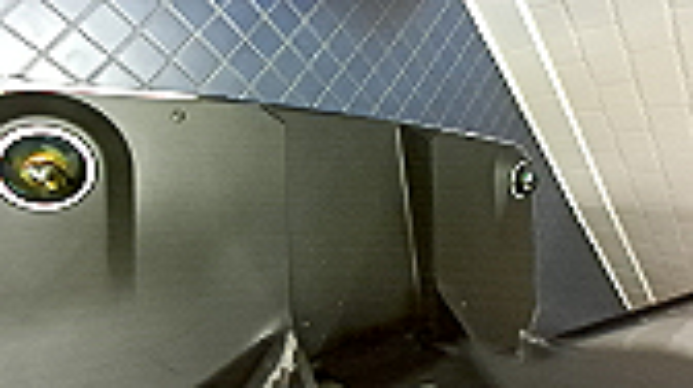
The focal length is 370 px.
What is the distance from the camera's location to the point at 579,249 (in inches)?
52.62

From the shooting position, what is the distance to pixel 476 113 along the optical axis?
920 millimetres

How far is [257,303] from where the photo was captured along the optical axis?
0.320 metres

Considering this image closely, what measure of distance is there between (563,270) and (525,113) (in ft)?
1.953

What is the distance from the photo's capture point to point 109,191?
259 millimetres

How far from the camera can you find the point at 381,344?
0.419 meters

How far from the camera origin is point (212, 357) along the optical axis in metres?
0.299

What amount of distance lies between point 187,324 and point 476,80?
0.862 metres

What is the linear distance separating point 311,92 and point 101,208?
1.499 ft

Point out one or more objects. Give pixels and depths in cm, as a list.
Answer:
- blue tiled floor (311,51): 64.4 cm

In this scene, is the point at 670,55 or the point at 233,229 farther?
the point at 670,55

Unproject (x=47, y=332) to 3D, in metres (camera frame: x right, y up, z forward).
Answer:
(-0.192, -0.084, 0.241)

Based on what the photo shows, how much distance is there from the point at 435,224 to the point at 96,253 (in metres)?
0.349

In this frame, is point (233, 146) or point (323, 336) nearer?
point (233, 146)

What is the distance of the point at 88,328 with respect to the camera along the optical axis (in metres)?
0.253

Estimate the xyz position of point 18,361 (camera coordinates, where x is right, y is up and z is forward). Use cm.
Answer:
(-20.4, -10.0, 23.2)

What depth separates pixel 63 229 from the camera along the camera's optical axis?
24.5 cm

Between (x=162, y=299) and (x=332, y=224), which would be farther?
(x=332, y=224)
